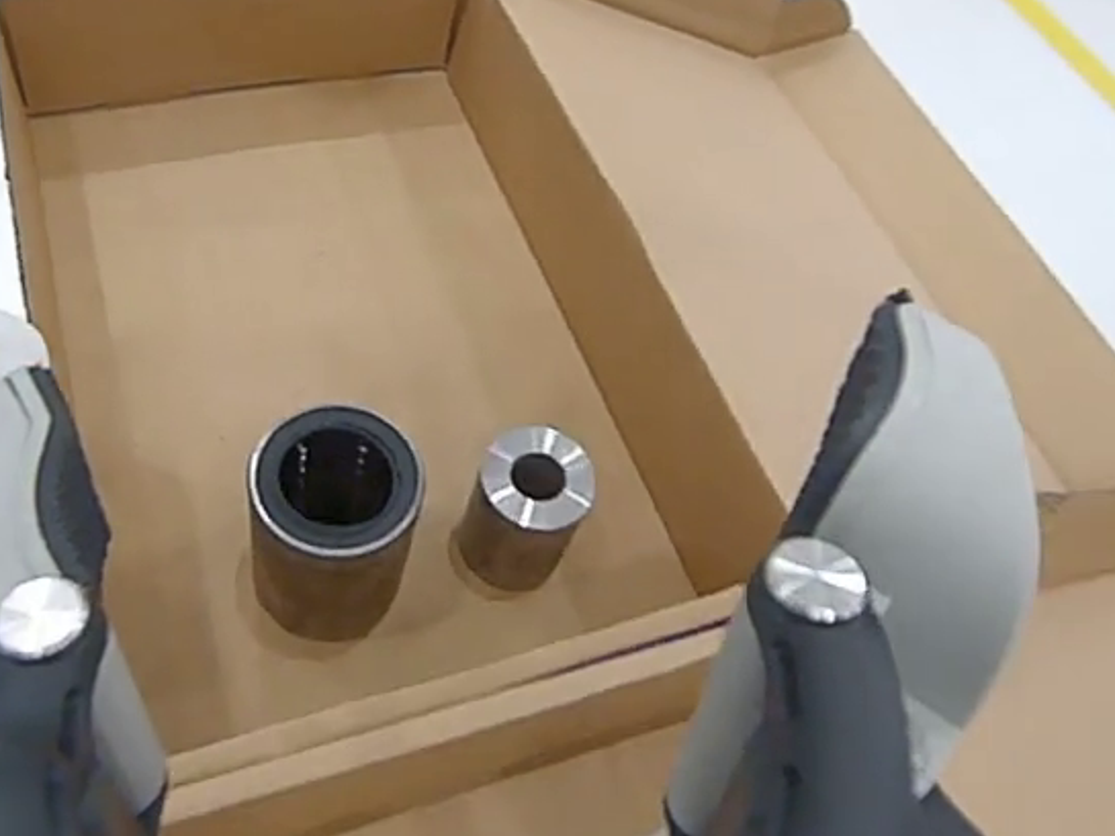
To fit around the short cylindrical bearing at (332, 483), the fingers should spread five centimetres.
